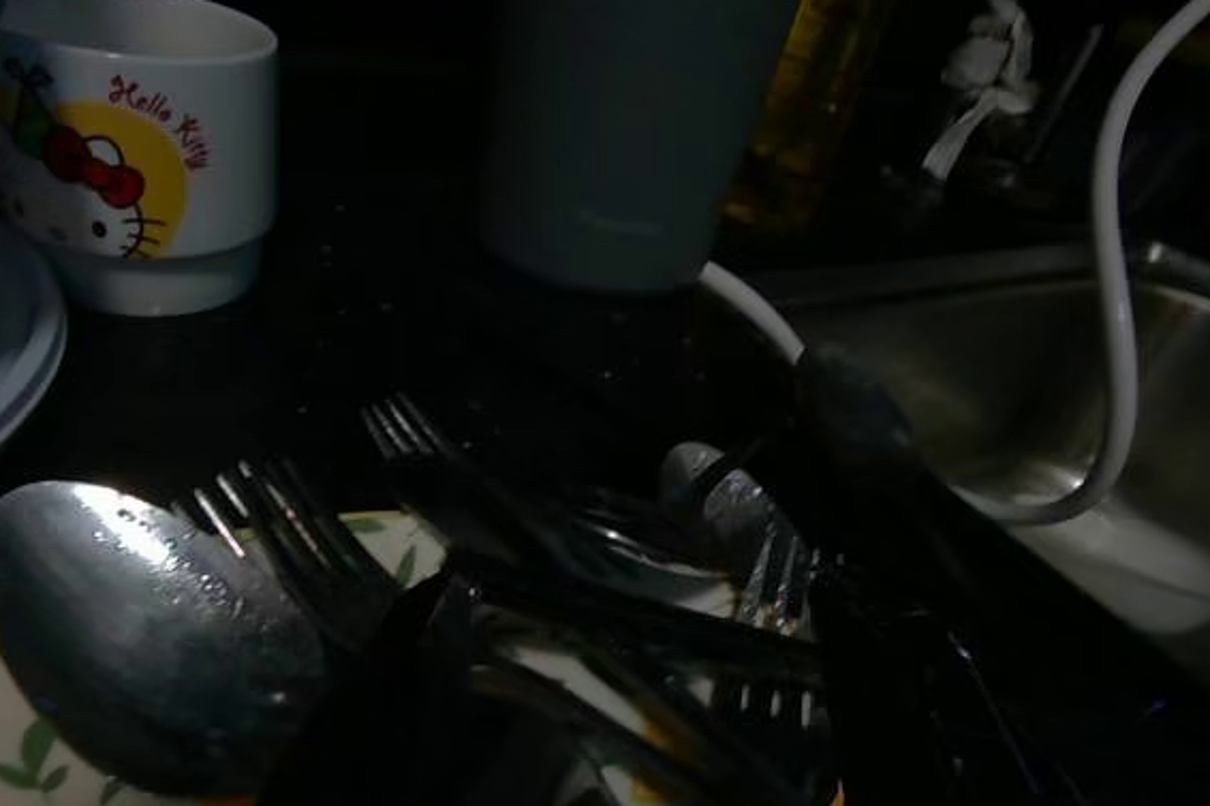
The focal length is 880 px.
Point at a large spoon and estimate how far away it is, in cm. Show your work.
Pixel: (146, 627)
Edge pixels: (70, 745), (195, 528)
Apparent span = √((195 - 70)² + (745 - 528)²) = 250 px
Real span ≈ 3.8 cm
Distance from the camera = focal length · real span / apparent span = 880 · 3.8 / 250 = 13.4 cm
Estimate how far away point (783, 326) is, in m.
0.424
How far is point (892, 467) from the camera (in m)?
0.278
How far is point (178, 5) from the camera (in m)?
0.269
